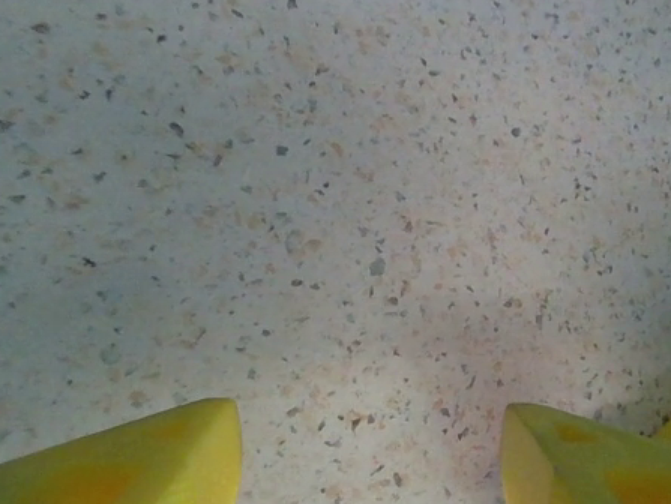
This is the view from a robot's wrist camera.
Which is nearer to us in this shot, the spot at pixel column 183, row 417 or the spot at pixel column 356, row 216? the spot at pixel column 183, row 417
Need depth of the spot at pixel column 433, row 128 from the camera. 16.4 centimeters
Is the spot at pixel column 608, row 272 farther from the camera than the spot at pixel column 215, row 339? Yes or no? yes
Estimate how far from the lens the spot at pixel column 74, row 207 is. 13.0 centimeters
the depth at the spot at pixel column 197, row 278? 13.8 centimeters
Estimate the real-world distance between the spot at pixel column 215, row 339 and the spot at pixel column 197, row 278. 1.5 centimeters
What is the Euclidean distance between the spot at pixel column 74, row 207 and the spot at pixel column 608, row 272? 15.5 centimeters
